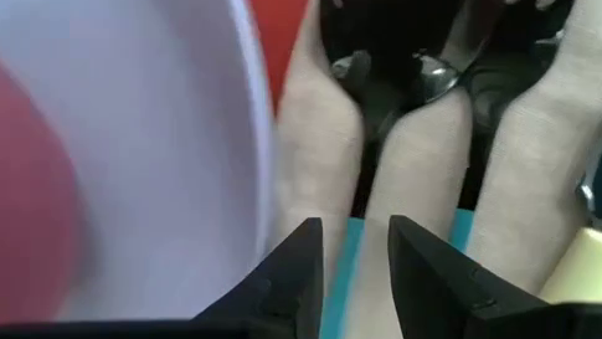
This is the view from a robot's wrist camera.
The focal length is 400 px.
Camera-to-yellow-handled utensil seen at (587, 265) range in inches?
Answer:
3.8
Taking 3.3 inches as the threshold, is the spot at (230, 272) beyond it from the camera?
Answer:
yes
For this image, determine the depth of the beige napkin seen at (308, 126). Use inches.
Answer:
4.6
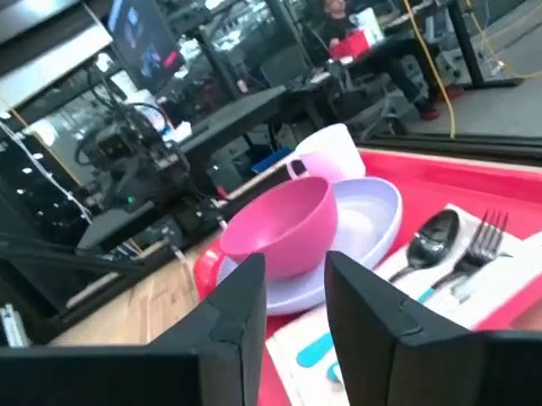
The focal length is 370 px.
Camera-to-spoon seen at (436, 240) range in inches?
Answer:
13.7
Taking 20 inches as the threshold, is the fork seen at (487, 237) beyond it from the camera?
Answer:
no
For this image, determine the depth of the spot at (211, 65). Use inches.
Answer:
67.7
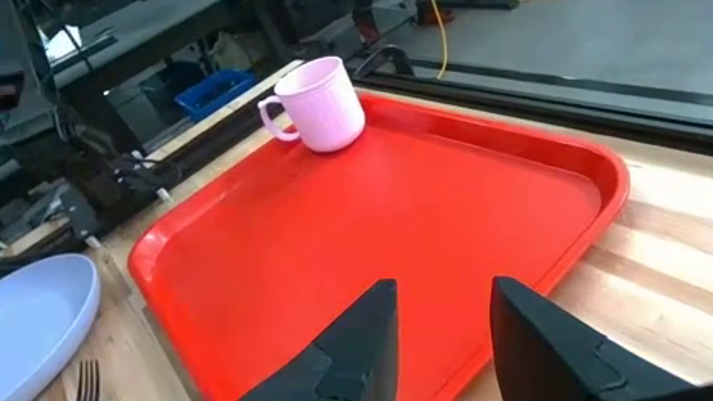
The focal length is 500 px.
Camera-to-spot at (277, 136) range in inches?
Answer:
25.8
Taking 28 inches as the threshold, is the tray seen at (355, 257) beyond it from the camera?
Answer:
no
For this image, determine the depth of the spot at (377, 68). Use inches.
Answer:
29.4
